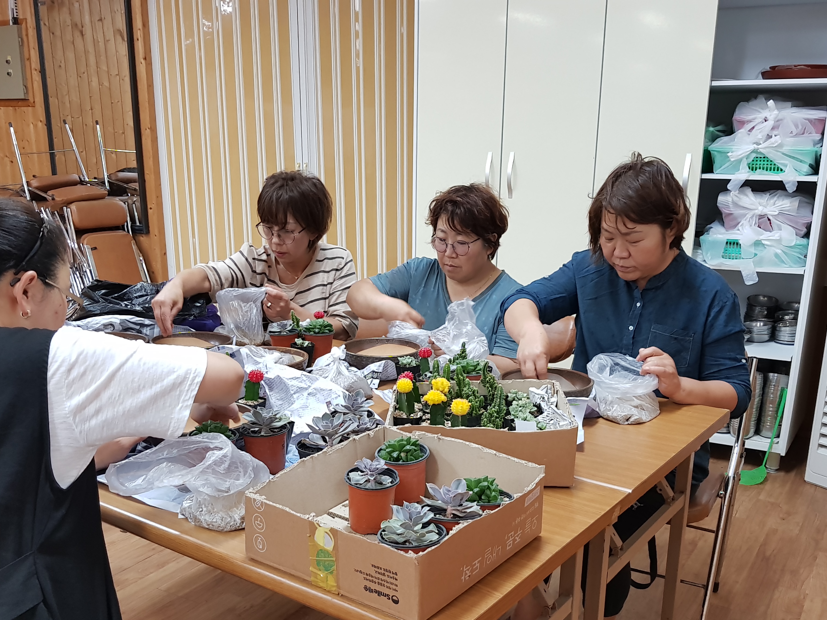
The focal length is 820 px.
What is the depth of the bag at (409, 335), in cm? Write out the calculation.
Endpoints: (388, 327), (429, 339)
True span ~ 12.5 cm
Span in the image = sqrt((429 - 388)**2 + (339 - 327)**2) = 43 px
Distance from the camera = focal length * true span / span in the image = 820 * 12.5 / 43 = 238.4 cm
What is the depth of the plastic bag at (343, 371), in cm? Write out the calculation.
Endpoints: (333, 347), (370, 395)
True span ~ 15.3 cm
Span in the image = sqrt((370 - 333)**2 + (395 - 347)**2) = 61 px
Distance from the camera = focal length * true span / span in the image = 820 * 15.3 / 61 = 205.7 cm
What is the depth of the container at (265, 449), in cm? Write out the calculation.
Endpoints: (244, 434), (284, 468)
True span ~ 9.6 cm
Span in the image = sqrt((284 - 244)**2 + (468 - 434)**2) = 52 px
Distance from the camera = focal length * true span / span in the image = 820 * 9.6 / 52 = 151.4 cm
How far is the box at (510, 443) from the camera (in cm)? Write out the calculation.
Endpoints: (407, 425), (568, 487)
True span ~ 33.9 cm
Span in the image = sqrt((568 - 407)**2 + (487 - 425)**2) = 173 px
Distance from the camera = focal length * true span / span in the image = 820 * 33.9 / 173 = 160.7 cm
